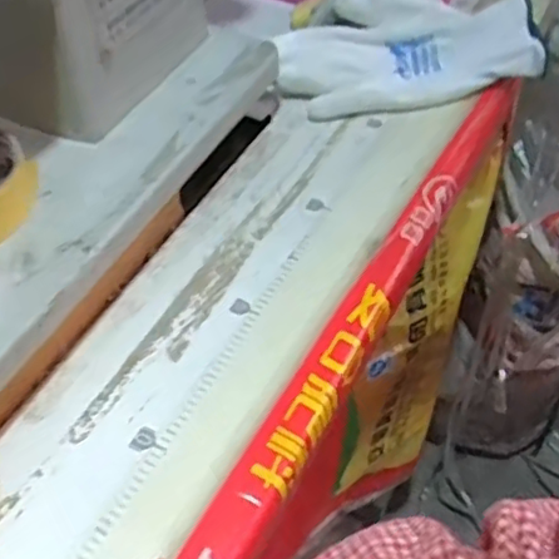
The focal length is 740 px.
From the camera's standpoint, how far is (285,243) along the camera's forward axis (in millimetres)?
479

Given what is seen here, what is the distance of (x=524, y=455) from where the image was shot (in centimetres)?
122.9

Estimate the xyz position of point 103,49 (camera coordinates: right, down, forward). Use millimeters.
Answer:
(-103, -135, 437)

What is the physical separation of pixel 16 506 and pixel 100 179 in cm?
18.7

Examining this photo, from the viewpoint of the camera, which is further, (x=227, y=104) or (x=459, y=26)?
(x=459, y=26)

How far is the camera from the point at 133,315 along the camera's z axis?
0.44m

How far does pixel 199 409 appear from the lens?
392mm

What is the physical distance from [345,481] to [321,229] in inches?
18.32

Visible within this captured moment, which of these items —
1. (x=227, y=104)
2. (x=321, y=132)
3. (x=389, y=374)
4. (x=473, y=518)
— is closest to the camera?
(x=227, y=104)

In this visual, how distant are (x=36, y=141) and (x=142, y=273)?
103 millimetres

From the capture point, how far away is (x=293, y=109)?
0.57 m

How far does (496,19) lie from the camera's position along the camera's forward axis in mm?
566

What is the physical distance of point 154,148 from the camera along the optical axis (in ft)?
1.48

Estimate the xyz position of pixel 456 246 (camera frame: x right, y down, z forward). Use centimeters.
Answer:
(16.3, -3.1, 69.1)

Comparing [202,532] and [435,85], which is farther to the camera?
[435,85]

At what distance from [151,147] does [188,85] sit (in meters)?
0.07

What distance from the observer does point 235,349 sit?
421 mm

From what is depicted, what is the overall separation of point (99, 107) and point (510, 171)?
47.8cm

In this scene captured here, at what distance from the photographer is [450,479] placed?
1148 millimetres

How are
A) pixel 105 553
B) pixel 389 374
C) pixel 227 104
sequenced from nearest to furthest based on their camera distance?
pixel 105 553, pixel 227 104, pixel 389 374

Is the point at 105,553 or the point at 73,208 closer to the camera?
the point at 105,553

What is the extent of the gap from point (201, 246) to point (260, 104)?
0.508 ft

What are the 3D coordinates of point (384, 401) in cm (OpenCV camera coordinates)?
(11.0, 12.8, 78.0)
